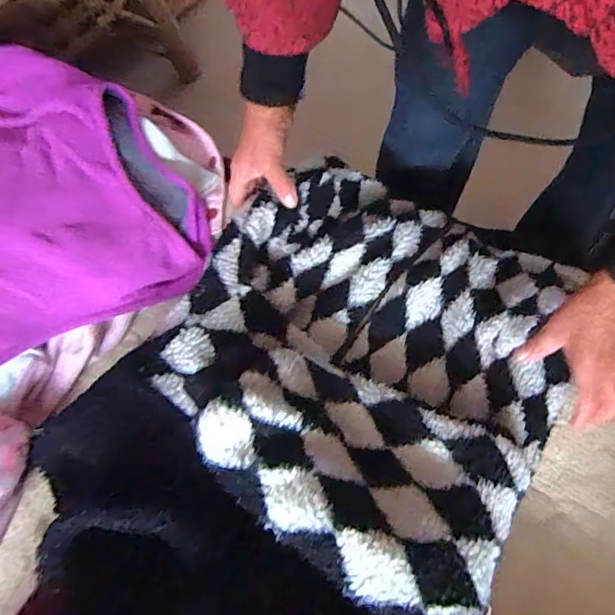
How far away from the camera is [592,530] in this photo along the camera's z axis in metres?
0.44

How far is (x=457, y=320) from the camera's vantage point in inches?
19.16

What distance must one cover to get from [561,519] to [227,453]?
33.4cm

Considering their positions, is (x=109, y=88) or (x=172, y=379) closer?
(x=172, y=379)

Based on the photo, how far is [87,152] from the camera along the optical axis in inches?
22.89

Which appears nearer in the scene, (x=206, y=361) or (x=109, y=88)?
(x=206, y=361)

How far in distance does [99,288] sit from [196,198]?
0.15 metres

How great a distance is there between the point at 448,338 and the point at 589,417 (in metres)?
0.15

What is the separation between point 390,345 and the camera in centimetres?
50.1

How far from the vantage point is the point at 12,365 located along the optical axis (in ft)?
1.70

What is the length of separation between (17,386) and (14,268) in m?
0.12

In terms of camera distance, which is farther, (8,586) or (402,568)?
(8,586)

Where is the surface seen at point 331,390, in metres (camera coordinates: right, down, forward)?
(0.027, 0.078, 0.450)

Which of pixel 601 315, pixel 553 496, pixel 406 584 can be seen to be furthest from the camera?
pixel 553 496

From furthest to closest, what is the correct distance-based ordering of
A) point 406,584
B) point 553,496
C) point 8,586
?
point 8,586, point 553,496, point 406,584

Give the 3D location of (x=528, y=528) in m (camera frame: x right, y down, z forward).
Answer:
(0.222, 0.220, 0.445)

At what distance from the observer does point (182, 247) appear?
0.59m

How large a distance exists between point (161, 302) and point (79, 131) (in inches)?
8.43

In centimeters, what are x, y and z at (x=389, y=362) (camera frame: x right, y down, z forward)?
(9.2, 5.9, 49.7)

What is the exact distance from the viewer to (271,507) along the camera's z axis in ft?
1.23

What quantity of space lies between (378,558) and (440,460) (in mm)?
98

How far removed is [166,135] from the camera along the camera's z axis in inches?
25.31

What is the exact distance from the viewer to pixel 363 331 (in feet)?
1.68
